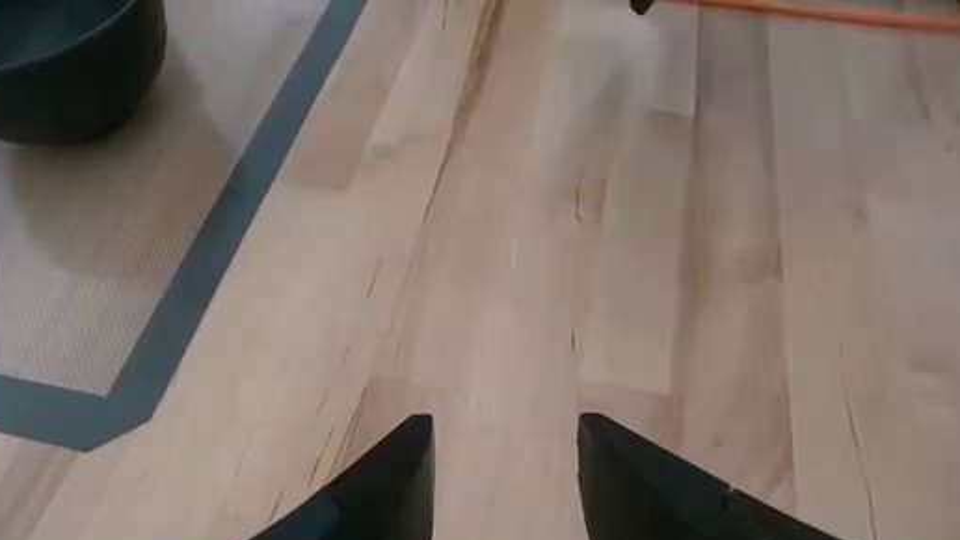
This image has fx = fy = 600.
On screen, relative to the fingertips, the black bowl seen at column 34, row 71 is higher.
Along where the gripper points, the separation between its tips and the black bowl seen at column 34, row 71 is 20.5 centimeters.
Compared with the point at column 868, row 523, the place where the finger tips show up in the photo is higher.
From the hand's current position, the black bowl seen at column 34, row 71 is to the left.
